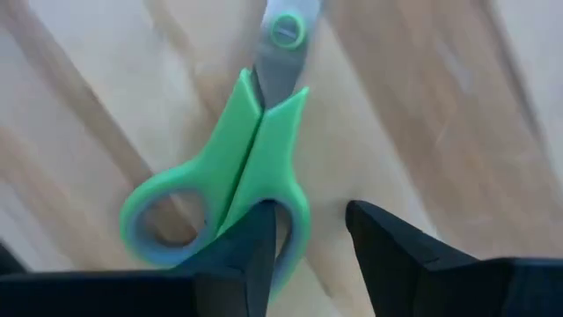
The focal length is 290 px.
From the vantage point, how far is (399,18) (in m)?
0.086

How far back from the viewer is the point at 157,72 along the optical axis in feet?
0.315

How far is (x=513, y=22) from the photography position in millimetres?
85

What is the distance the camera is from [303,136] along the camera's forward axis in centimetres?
9.6

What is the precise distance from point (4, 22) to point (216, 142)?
0.082 meters

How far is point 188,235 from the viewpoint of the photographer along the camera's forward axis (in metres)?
0.106

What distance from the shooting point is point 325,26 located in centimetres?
8.8

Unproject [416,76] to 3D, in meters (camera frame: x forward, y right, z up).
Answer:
(0.091, 0.041, 0.027)

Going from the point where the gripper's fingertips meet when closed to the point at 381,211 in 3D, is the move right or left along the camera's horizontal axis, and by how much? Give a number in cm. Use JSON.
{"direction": "right", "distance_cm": 1.8}

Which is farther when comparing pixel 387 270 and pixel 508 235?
pixel 508 235

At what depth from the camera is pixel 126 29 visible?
9.3 centimetres

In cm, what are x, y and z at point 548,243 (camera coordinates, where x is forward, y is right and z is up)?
(10.3, 9.5, -3.1)

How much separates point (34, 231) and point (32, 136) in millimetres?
42

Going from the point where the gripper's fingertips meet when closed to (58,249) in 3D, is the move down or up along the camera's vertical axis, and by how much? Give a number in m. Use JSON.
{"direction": "down", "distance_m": 0.020}

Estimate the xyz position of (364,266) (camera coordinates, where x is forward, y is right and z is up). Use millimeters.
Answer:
(90, 25, -34)

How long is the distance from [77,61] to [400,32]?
10.7cm

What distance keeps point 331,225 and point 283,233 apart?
18 mm

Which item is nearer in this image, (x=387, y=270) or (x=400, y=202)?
(x=387, y=270)

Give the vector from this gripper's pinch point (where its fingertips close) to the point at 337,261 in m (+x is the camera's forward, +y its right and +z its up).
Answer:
(0.001, 0.009, -0.021)

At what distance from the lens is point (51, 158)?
108 millimetres

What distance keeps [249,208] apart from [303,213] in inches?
0.73

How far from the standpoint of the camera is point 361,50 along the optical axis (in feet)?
0.293

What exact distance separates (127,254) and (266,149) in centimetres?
7.7

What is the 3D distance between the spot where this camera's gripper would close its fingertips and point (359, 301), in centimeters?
4.4

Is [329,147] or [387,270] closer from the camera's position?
[387,270]
